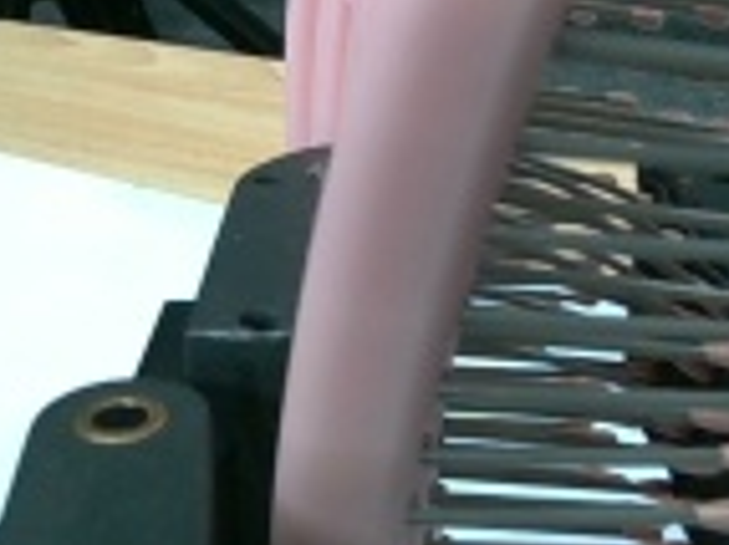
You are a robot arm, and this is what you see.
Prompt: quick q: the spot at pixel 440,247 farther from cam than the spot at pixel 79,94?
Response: no

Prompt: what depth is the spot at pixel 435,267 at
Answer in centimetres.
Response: The camera sees the spot at pixel 435,267 at a depth of 5.6 cm.

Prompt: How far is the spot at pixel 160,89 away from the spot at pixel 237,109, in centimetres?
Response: Measured point to point, the spot at pixel 160,89 and the spot at pixel 237,109 are 4.3 cm apart.

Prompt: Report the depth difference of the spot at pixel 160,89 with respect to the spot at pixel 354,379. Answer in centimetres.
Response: From the viewpoint, the spot at pixel 160,89 is farther than the spot at pixel 354,379 by approximately 40.3 cm.

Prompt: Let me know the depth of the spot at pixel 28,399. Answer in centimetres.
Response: The estimated depth of the spot at pixel 28,399 from the camera is 33.0 cm.

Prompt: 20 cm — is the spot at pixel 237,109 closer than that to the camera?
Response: no

